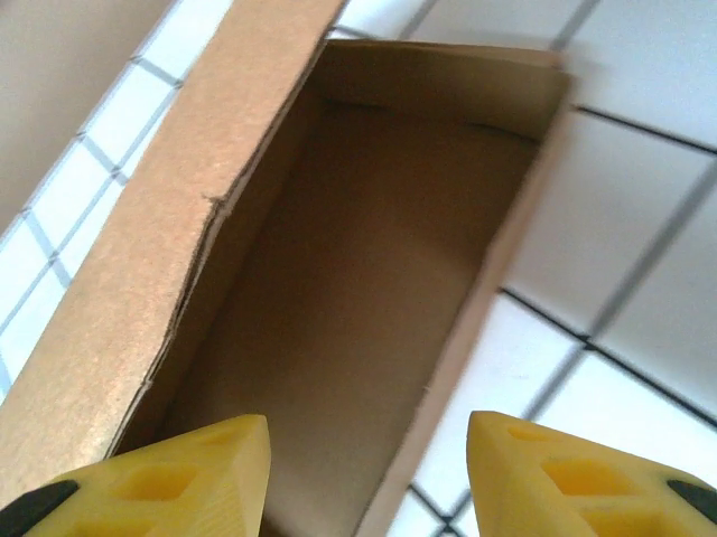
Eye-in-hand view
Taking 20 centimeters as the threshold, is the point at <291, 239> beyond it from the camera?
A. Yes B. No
A. Yes
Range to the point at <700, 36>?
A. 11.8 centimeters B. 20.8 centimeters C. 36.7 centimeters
B. 20.8 centimeters
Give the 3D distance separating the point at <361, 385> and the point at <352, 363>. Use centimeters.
1.3 centimeters
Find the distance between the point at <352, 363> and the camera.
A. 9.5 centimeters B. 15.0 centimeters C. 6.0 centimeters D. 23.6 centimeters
D. 23.6 centimeters
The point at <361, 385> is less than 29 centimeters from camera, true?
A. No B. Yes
B. Yes
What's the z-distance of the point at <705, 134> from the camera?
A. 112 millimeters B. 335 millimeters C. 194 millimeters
C. 194 millimeters
